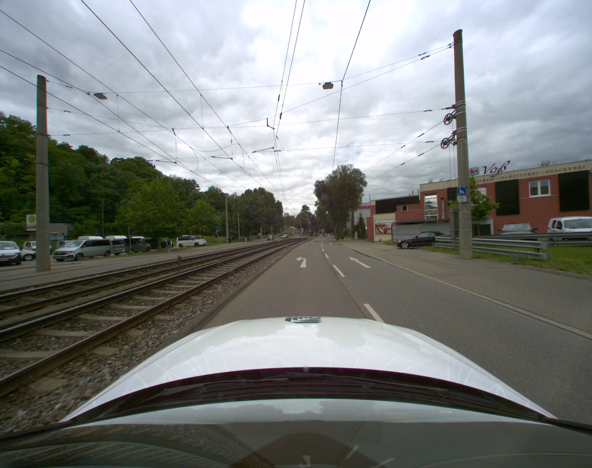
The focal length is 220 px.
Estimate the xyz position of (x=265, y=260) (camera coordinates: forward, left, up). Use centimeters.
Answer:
(1307, 205, -159)

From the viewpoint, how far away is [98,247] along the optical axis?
74.8 feet

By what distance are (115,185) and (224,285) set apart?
310ft

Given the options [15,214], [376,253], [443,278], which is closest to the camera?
[443,278]

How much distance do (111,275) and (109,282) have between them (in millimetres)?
995

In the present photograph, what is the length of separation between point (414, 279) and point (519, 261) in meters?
5.25

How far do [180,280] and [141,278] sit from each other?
2.06m

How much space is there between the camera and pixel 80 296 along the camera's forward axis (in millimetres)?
5922

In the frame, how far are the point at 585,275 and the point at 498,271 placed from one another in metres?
1.89

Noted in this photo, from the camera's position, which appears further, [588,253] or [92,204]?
[92,204]

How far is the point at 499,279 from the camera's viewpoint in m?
6.63

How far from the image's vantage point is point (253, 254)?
17.3m

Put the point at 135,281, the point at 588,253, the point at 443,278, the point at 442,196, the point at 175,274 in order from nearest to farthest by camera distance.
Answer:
1. the point at 443,278
2. the point at 135,281
3. the point at 175,274
4. the point at 588,253
5. the point at 442,196

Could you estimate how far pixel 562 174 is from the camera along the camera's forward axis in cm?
2032

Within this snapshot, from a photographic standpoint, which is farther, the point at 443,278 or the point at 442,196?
the point at 442,196

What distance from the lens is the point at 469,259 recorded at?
1043 centimetres

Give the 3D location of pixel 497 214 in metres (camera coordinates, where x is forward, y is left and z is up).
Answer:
(23.04, -20.54, 1.89)

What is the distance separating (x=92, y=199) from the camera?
6790 centimetres

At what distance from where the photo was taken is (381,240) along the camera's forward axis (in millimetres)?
31991

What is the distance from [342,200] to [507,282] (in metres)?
36.4

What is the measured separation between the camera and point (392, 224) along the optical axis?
26.5m

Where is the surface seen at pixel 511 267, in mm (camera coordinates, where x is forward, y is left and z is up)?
(7997, -7628, -1241)

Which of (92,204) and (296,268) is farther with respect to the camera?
(92,204)
